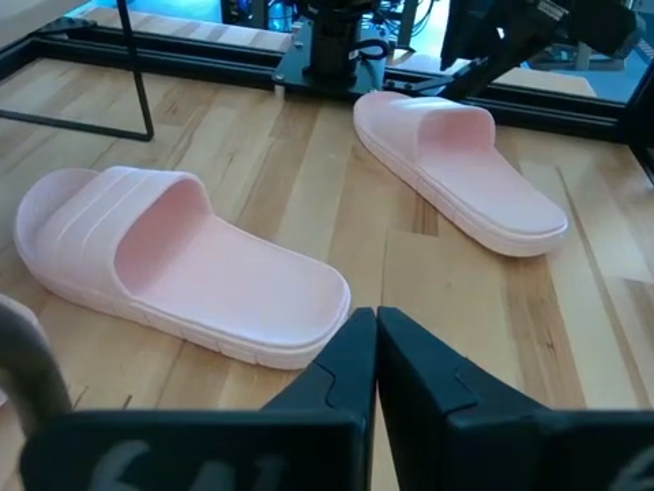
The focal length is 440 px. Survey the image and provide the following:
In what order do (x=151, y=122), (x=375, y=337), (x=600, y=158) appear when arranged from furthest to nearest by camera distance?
1. (x=600, y=158)
2. (x=151, y=122)
3. (x=375, y=337)

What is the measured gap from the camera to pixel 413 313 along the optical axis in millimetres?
312

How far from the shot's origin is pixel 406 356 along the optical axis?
76mm

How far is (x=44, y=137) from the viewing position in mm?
435

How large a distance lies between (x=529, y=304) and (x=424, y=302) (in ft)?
0.264

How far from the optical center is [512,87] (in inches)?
21.98

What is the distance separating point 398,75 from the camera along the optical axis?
1.846 feet

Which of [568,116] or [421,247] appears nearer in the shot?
[421,247]

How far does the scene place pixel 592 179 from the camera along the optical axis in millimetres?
454

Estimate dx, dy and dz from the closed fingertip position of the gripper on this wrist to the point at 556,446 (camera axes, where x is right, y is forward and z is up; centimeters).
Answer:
(0.6, -7.4, 0.4)

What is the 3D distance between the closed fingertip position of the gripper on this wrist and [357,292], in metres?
0.214

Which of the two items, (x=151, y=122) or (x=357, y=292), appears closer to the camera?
(x=357, y=292)

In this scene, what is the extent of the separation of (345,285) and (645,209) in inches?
13.02

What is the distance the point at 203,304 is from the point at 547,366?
22.9 cm

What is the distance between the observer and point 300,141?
0.462 metres

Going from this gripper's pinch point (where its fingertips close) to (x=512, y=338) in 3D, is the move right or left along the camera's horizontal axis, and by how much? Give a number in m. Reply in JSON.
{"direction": "right", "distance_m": 0.116}

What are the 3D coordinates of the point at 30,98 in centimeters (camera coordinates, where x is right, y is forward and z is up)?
(-32.0, 48.2, 15.8)

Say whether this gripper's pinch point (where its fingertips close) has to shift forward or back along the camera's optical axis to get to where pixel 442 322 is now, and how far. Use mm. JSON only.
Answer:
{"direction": "forward", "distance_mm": 198}

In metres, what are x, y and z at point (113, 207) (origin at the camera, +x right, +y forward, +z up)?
(-0.137, 0.286, 0.024)

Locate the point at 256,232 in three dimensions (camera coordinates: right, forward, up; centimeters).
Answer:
(-5.7, 36.0, 1.0)

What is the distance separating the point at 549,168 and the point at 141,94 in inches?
16.35

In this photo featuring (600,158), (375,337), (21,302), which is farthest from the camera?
(600,158)

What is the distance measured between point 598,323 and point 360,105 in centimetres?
30.5

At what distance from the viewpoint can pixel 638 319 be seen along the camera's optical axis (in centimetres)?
32.1

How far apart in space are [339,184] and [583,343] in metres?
0.238

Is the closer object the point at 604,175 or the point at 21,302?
the point at 21,302

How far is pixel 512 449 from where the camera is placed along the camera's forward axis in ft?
0.135
